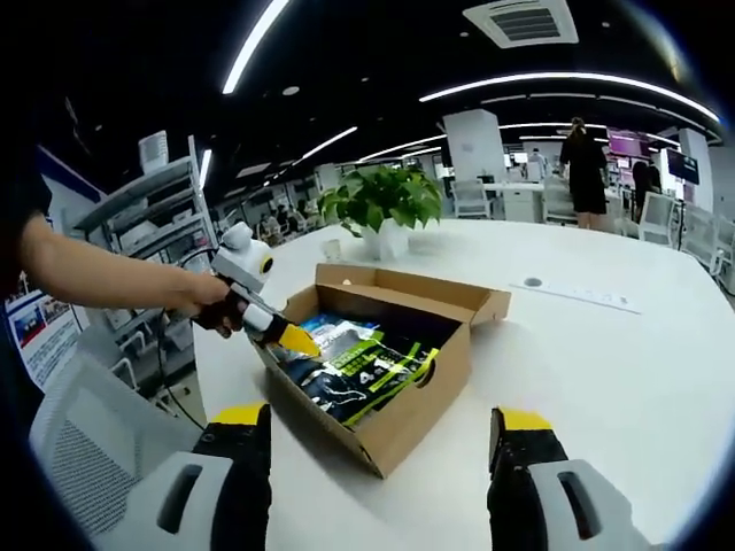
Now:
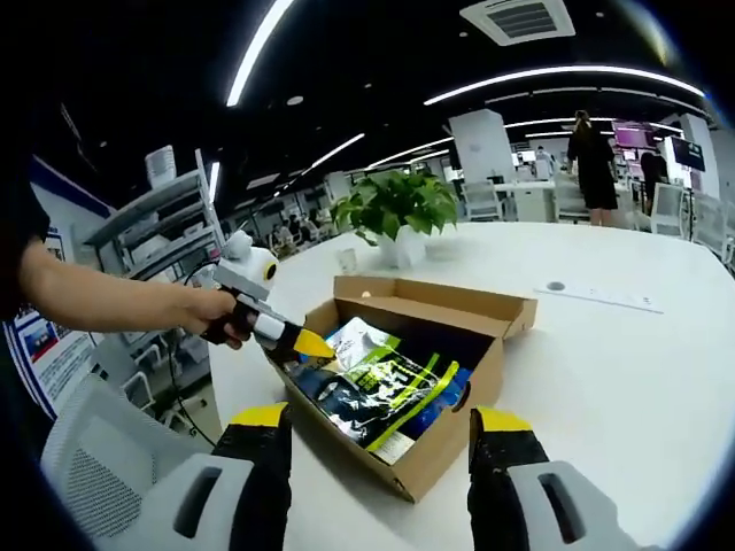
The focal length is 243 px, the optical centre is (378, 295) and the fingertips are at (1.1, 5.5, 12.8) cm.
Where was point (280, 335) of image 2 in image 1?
[267, 327]
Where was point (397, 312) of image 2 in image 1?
[374, 298]
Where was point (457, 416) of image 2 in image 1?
[422, 391]
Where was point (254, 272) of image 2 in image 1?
[251, 264]
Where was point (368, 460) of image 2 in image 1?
[343, 439]
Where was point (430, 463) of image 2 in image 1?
[395, 437]
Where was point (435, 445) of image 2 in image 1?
[400, 419]
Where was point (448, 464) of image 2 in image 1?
[417, 441]
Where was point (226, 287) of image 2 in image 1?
[222, 276]
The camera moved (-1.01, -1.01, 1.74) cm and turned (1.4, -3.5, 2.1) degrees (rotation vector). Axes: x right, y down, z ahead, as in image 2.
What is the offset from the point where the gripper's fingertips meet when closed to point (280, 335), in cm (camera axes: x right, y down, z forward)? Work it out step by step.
Match in image 1: (267, 327)
Lens distortion: small
Without the rotation = (267, 327) rotated by (-1.4, 3.5, -2.1) degrees = (285, 336)
Disparity in x = 285 - 280 = 5 px, too small to triangulate
Estimated depth ~ 25.7 cm
Right of the camera ~ -11.1 cm
Down from the camera ~ 4.6 cm
Offset = (right, down, depth) - fingertips = (-11.1, 4.6, 25.7) - (1.1, 5.5, 12.8) = (-12.2, -0.9, 12.9) cm
Is that point where the fingertips would close? no
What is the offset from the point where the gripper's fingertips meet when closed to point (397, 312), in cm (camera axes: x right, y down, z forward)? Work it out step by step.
Match in image 1: (374, 298)
Lens distortion: small
Without the rotation = (374, 298) rotated by (-1.4, 3.5, -2.1) degrees = (389, 304)
Disparity in x = 389 - 397 = -8 px, too small to triangulate
Estimated depth ~ 30.7 cm
Right of the camera = (x - centre x) * depth / focal length = (397 - 378) * 30.7 / 243 = 2.4 cm
Down from the camera = (y - centre y) * depth / focal length = (312 - 295) * 30.7 / 243 = 2.1 cm
Offset = (right, down, depth) - fingertips = (2.4, 2.1, 30.7) - (1.1, 5.5, 12.8) = (1.3, -3.4, 17.9) cm
Is that point where the fingertips would close? no
